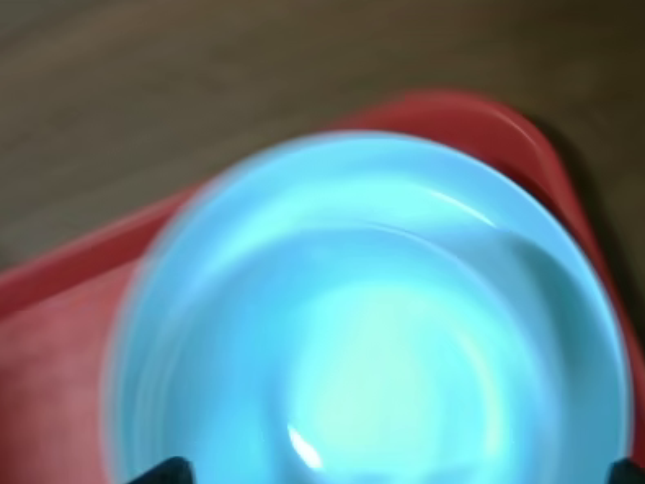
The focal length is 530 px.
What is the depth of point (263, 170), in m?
0.197
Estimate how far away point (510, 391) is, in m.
0.177
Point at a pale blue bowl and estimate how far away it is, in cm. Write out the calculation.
Location: (369, 357)
Edge pixels: (110, 358), (624, 358)
Apparent size = 624 - 110 = 514 px
Real size ≈ 18.1 cm
Distance = focal length · real size / apparent size = 530 · 18.1 / 514 = 18.7 cm
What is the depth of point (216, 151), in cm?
23.2
